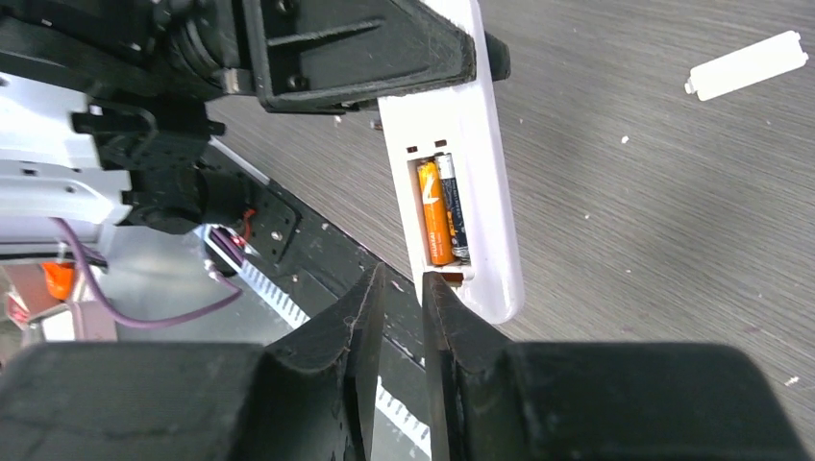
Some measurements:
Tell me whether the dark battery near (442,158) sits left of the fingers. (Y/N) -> N
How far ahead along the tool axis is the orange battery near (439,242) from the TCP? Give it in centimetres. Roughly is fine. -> 2 cm
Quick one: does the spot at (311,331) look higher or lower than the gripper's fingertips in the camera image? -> lower
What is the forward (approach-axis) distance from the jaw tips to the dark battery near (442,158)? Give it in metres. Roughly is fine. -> 0.04 m
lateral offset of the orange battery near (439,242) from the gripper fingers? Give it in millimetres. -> 15 mm to the right
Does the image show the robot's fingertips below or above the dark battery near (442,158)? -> below
